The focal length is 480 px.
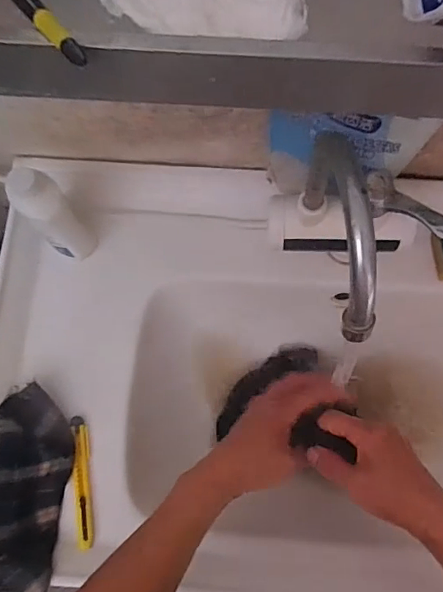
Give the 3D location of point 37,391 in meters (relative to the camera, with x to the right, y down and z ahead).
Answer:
(-0.203, 0.108, 0.546)

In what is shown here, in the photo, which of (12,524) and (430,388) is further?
(430,388)

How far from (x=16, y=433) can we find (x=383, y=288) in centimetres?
46.5

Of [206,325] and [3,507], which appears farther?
[206,325]

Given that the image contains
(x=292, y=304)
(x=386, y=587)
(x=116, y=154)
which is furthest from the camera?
(x=292, y=304)

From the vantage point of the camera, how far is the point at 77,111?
0.539 metres

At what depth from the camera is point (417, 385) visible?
615 millimetres

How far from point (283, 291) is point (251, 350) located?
0.092 m

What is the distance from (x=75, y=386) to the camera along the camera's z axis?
22.05 inches

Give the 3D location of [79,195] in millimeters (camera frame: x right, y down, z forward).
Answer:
(-168, -118, 605)

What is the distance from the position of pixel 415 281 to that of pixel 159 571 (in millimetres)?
443

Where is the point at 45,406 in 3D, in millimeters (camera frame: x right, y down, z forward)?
(-193, 123, 542)

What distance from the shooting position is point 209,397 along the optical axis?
633mm

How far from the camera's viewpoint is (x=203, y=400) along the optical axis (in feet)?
2.059

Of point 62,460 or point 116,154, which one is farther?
point 116,154

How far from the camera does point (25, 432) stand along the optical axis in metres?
0.527

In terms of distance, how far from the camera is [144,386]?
571 millimetres

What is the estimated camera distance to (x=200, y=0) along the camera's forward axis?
0.902 ft

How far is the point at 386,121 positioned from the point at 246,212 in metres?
0.223

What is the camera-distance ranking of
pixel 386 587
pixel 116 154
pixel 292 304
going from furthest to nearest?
pixel 292 304 → pixel 116 154 → pixel 386 587

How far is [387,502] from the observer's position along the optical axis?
0.378 metres

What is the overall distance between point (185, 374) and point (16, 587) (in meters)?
0.284

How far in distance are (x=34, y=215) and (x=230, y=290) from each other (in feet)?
0.808
